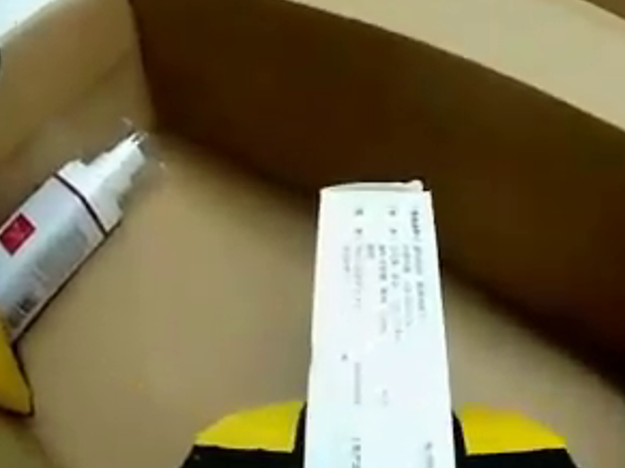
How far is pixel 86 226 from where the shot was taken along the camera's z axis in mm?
166

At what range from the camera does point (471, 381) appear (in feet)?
0.47

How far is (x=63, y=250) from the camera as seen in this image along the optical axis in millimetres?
158

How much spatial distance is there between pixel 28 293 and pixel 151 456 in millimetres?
75

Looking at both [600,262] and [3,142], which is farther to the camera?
[3,142]

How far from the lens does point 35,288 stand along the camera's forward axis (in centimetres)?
15.1

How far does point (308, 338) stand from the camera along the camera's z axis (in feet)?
0.52

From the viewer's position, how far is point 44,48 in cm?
13.8

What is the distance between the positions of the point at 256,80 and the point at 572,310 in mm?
139

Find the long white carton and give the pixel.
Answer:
(376,389)

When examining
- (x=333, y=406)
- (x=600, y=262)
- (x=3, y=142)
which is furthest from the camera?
(x=3, y=142)

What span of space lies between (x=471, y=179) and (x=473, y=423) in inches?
2.81

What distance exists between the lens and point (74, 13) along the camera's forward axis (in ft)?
0.47

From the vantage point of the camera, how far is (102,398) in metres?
0.14

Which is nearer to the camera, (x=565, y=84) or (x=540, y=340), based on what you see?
(x=565, y=84)

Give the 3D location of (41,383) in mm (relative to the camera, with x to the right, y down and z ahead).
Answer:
(-105, 58, 145)

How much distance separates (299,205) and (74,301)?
0.338 ft

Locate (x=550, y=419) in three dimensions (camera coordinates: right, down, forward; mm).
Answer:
(81, 67, 133)

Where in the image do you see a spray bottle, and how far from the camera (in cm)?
[61, 235], 15.6 cm

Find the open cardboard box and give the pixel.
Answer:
(499, 91)
